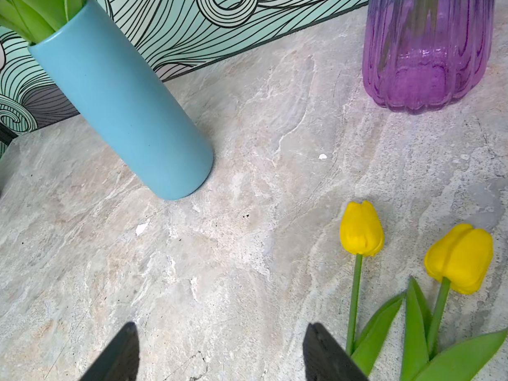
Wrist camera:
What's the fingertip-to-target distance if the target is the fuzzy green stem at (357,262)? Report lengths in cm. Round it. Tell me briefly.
18 cm, roughly.
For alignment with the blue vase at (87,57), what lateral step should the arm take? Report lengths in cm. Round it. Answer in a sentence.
I'd say 12 cm to the left.
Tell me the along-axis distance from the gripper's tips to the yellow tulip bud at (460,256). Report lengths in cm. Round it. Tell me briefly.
About 9 cm along the axis.
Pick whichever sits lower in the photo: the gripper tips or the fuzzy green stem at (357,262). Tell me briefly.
In the photo, the gripper tips appear lower than the fuzzy green stem at (357,262).
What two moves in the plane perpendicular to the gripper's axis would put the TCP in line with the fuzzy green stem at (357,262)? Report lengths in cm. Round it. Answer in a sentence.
In the gripper's frame, pointing the fingers straight at the fuzzy green stem at (357,262) calls for a shift of 12 cm to the right and 7 cm down.
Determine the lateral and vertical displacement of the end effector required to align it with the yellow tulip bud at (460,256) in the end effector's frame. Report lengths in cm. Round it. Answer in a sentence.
Shift 17 cm to the right and 4 cm down.
